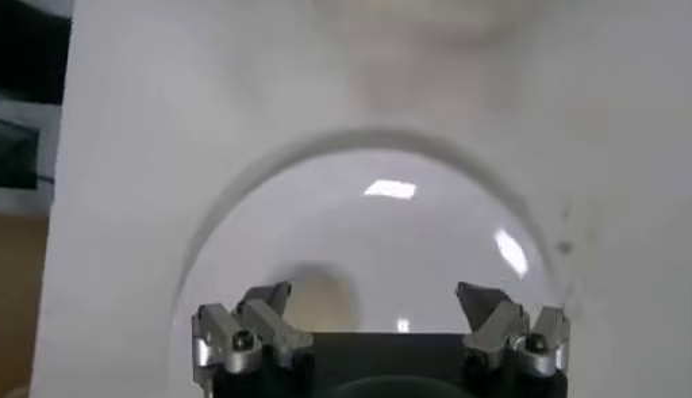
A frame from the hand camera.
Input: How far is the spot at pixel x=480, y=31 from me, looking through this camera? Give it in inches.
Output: Roughly 15.3 inches.
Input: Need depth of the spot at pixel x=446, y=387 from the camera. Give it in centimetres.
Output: Estimated at 13.7 centimetres.
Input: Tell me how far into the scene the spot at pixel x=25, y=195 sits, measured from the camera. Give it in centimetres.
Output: It's about 83.3 centimetres away.
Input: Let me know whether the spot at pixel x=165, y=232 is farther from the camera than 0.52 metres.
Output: no
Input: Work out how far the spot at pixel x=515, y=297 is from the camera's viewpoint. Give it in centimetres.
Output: It's about 37.9 centimetres away.
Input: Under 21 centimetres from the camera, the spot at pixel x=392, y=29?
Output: no
